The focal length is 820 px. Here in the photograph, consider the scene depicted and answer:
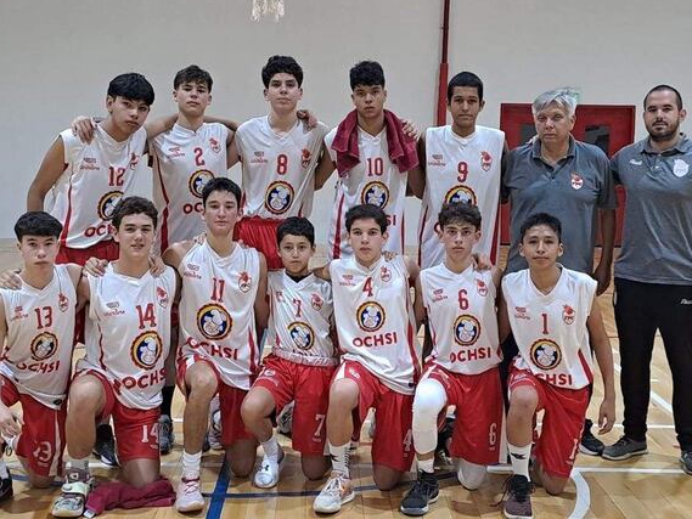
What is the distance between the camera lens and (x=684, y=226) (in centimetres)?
382

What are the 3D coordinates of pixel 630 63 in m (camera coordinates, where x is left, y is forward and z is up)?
(-4.01, 11.32, 2.75)

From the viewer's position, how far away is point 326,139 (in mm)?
4171

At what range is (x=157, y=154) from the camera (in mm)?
4285

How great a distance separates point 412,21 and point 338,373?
332 inches

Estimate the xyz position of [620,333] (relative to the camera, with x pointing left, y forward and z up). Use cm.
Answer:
(-135, 401, -36)

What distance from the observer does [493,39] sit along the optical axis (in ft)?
36.8

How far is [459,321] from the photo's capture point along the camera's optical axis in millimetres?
3724

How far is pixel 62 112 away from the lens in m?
11.3

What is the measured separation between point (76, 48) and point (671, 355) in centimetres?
952

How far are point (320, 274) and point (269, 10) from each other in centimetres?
744

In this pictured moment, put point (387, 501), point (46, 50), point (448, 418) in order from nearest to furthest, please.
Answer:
point (387, 501)
point (448, 418)
point (46, 50)

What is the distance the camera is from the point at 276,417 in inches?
166

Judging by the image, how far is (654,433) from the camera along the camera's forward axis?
451 cm

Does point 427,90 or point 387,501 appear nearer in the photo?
point 387,501

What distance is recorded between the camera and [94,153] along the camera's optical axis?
4.08m

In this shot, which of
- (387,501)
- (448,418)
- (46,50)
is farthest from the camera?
(46,50)

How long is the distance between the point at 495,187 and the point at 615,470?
1487 mm

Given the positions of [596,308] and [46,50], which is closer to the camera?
[596,308]

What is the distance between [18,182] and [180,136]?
8.02 meters

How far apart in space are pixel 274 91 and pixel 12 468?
218cm

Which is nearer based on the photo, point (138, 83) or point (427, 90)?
point (138, 83)

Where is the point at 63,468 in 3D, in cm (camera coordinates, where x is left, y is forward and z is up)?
(128, 377, -95)
